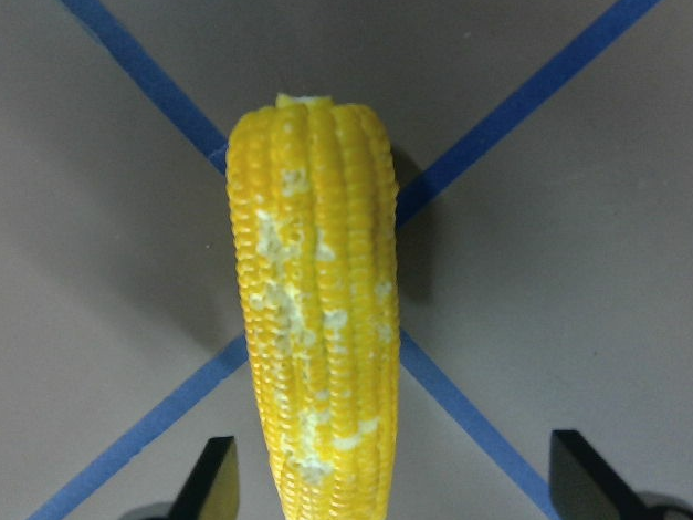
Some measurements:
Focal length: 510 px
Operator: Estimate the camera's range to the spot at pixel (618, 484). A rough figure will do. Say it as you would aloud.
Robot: One hundred fourteen millimetres.
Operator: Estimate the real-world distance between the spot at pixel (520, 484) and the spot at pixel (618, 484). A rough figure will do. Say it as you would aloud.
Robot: One hundred fifteen millimetres.
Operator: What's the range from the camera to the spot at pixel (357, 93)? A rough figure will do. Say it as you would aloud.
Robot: One hundred seventy-six millimetres.
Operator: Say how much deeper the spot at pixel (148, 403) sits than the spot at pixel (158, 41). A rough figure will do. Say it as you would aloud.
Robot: Thirty-one millimetres.
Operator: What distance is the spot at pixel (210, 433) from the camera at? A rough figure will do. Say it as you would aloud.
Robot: Two hundred six millimetres.
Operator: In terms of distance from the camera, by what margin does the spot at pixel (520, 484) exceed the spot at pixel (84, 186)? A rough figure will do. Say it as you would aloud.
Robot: Thirty-eight millimetres.
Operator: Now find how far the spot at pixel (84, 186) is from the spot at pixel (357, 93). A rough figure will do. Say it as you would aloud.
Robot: One hundred one millimetres.
